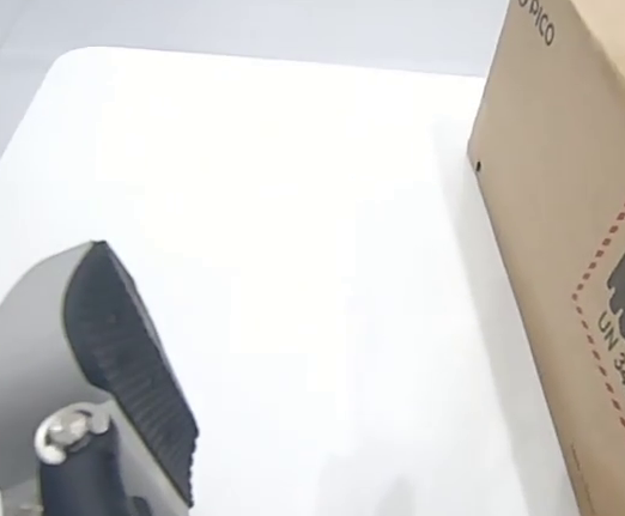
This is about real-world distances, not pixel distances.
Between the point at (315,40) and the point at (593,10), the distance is 157.4 cm.
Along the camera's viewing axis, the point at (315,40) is 171.4 cm out.
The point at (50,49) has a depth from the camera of 158.3 cm.
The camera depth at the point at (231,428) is 29.3 cm.
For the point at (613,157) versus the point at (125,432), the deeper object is the point at (613,157).
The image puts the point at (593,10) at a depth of 24.0 cm.
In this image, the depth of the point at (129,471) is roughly 8.8 cm.
